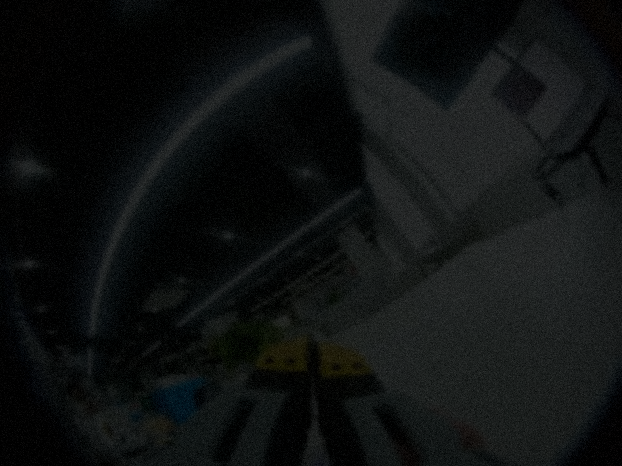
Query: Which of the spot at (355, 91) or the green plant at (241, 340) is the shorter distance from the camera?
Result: the green plant at (241, 340)
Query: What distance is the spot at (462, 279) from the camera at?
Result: 0.51 m
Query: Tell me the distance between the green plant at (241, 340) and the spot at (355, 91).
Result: 2.56 m
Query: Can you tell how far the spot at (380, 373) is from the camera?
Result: 0.33 m
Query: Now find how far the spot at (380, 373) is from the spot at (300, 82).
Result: 2.46 m
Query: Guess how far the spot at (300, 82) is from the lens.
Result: 1.76 m
